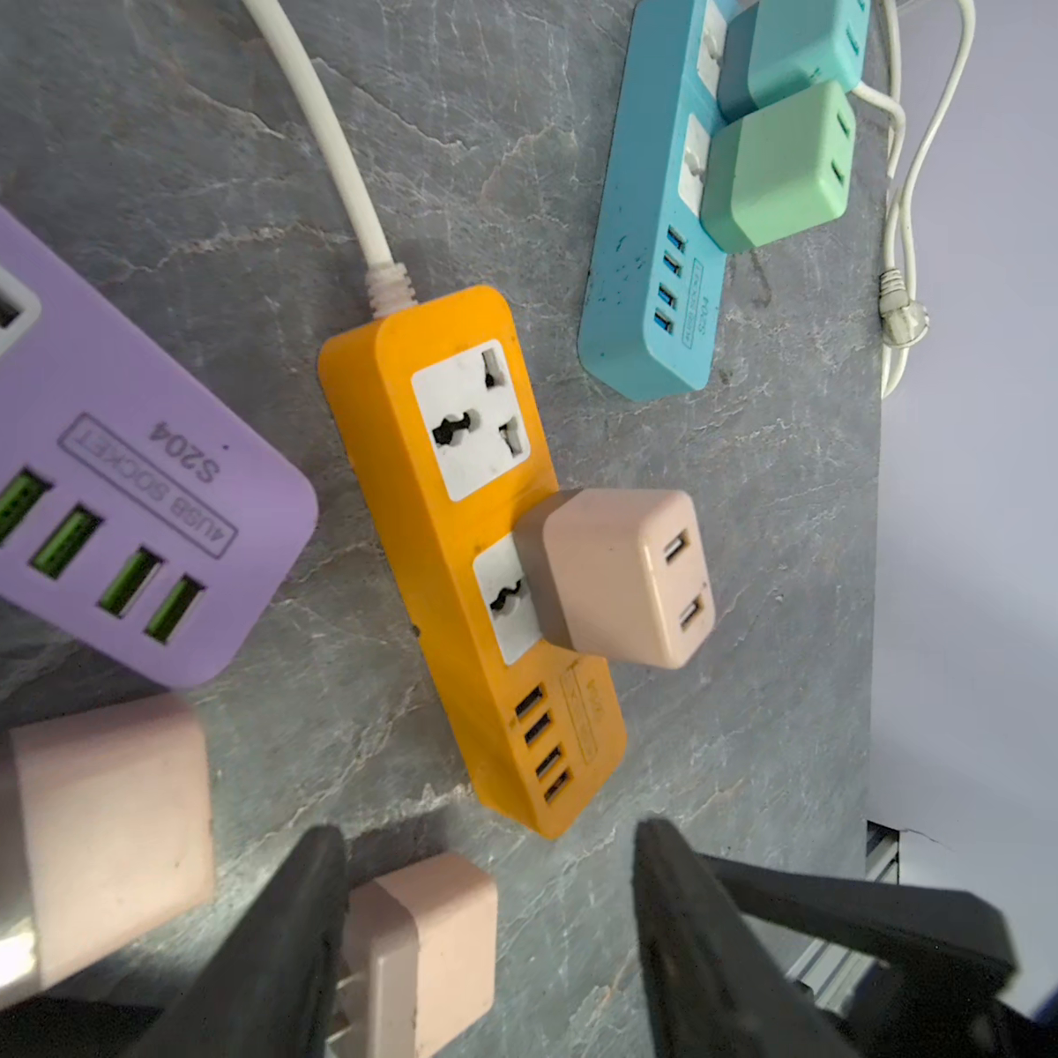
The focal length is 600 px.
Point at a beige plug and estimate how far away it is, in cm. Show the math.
Location: (612, 545)
Endpoints: (532, 595), (706, 564)
Size in pixels = √((706 - 532)² + (595 - 564)²) = 177 px
Actual size ≈ 4.8 cm
Distance = focal length · actual size / size in pixels = 600 · 4.8 / 177 = 16.3 cm
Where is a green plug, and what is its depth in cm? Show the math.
Location: (777, 182)
Endpoints: (756, 110), (800, 231)
Size in pixels = √((800 - 756)² + (231 - 110)²) = 129 px
Actual size ≈ 4.7 cm
Distance = focal length · actual size / size in pixels = 600 · 4.7 / 129 = 21.9 cm
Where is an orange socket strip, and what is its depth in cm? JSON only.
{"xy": [535, 711], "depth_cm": 18.3}
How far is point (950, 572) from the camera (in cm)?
48.2
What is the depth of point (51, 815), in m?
0.108
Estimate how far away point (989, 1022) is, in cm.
12.8
